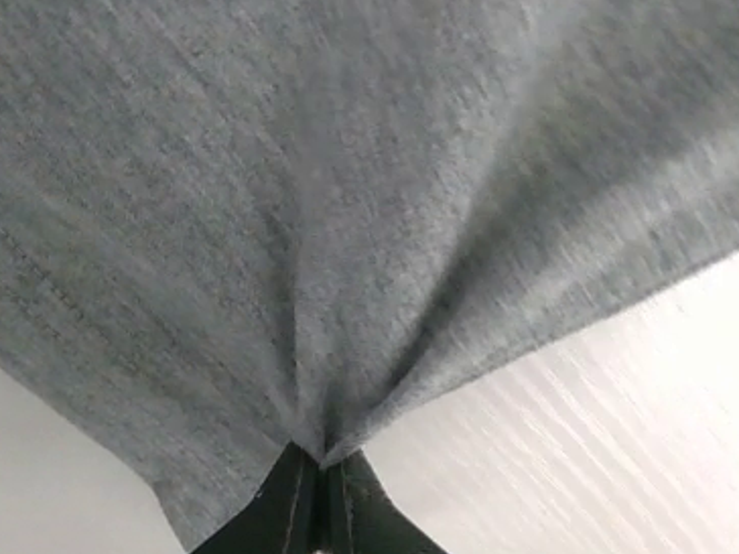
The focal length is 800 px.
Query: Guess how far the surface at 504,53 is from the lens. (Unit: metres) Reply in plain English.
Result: The surface at 504,53 appears at a camera distance of 0.117 m.
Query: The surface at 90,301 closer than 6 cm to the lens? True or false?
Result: False
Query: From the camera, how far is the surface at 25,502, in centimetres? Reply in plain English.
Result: Relative to the camera, the surface at 25,502 sits at a depth of 16.4 cm.
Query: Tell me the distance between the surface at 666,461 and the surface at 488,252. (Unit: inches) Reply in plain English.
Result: A string stretched from the surface at 666,461 to the surface at 488,252 would measure 2.6 in.
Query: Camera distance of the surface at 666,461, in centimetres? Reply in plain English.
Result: The camera sees the surface at 666,461 at a depth of 16.1 cm.
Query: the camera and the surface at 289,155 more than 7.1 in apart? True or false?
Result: False
